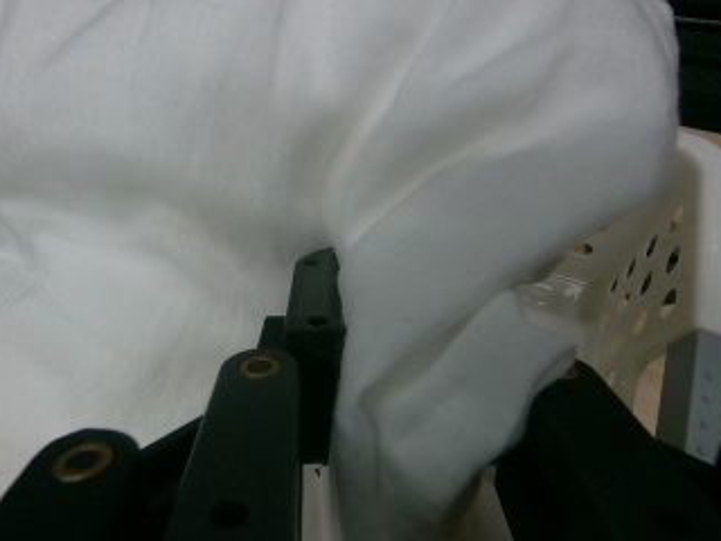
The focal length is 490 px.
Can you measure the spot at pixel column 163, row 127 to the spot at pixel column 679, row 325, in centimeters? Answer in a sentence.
The segment joining the spot at pixel column 163, row 127 and the spot at pixel column 679, row 325 has a length of 13.8 centimeters.
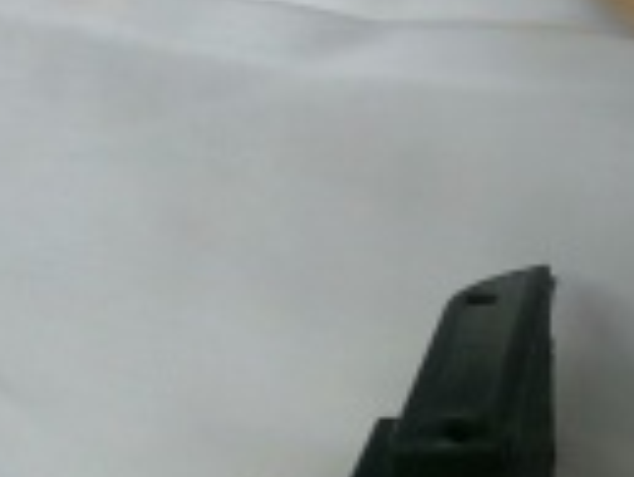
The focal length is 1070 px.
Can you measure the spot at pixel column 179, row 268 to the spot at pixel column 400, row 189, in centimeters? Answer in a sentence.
The segment joining the spot at pixel column 179, row 268 and the spot at pixel column 400, row 189 has a length of 3.1 centimeters.
